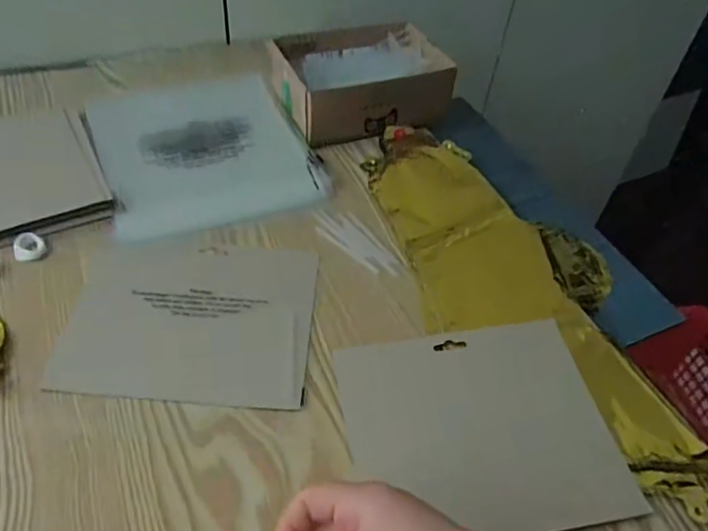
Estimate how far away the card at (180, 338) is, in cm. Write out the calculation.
Edge pixels: (59, 336), (307, 358)
Actual size ≈ 20.6 cm
Apparent size = √((307 - 59)² + (358 - 336)²) = 249 px
Focal length ≈ 580 px
Distance from the camera = focal length × actual size / apparent size = 580 × 20.6 / 249 = 48.0 cm
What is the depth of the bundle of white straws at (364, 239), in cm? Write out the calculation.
Edge pixels: (316, 212), (402, 273)
Actual size ≈ 10.1 cm
Apparent size = √((402 - 316)² + (273 - 212)²) = 105 px
Distance from the camera = focal length × actual size / apparent size = 580 × 10.1 / 105 = 55.8 cm
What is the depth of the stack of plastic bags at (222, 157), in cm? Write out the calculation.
Edge pixels: (114, 231), (330, 180)
Actual size ≈ 23.9 cm
Apparent size = √((330 - 114)² + (231 - 180)²) = 222 px
Distance from the camera = focal length × actual size / apparent size = 580 × 23.9 / 222 = 62.4 cm
